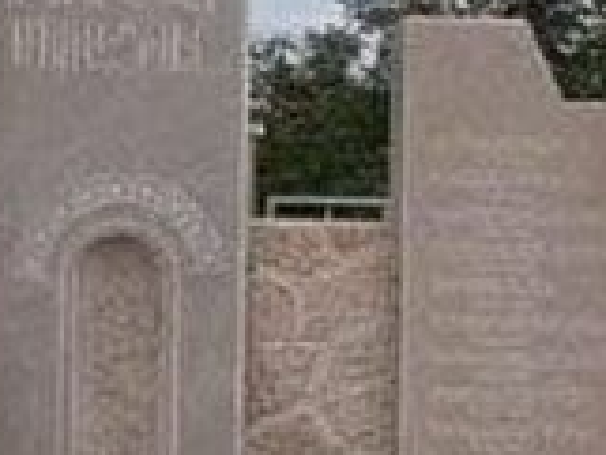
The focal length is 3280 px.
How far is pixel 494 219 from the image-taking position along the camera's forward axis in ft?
37.7

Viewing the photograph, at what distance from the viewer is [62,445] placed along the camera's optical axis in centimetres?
1129

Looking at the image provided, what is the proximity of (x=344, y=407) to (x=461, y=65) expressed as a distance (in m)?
1.26

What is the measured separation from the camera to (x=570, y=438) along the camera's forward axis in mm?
11509

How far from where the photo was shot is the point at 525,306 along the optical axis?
37.7 feet

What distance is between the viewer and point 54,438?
11.3 meters

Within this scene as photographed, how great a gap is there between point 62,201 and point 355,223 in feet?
3.55

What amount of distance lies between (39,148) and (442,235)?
4.68ft

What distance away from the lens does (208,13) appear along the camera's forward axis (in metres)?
11.3

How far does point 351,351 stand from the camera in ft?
37.9

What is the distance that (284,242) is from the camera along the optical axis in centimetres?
1157

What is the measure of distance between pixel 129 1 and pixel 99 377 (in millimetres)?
1305

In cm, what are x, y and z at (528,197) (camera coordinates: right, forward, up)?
(78, 1149, 11)

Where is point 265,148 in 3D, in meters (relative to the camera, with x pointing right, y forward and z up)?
(-0.24, 20.84, 0.50)

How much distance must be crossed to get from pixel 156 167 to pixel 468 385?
132 cm

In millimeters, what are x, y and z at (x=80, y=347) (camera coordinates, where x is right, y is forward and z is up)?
(-764, 11339, -417)

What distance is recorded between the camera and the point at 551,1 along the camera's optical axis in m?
21.0

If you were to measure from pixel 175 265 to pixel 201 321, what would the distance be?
0.21 metres
